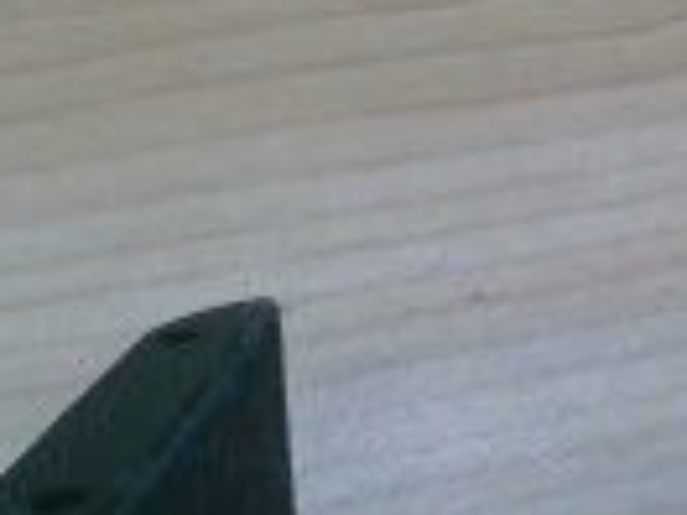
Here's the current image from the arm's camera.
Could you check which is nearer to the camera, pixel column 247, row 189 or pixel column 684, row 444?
pixel column 684, row 444
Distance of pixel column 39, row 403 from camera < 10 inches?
yes
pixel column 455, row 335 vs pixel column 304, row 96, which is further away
pixel column 304, row 96
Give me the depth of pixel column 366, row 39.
about 6.1 inches
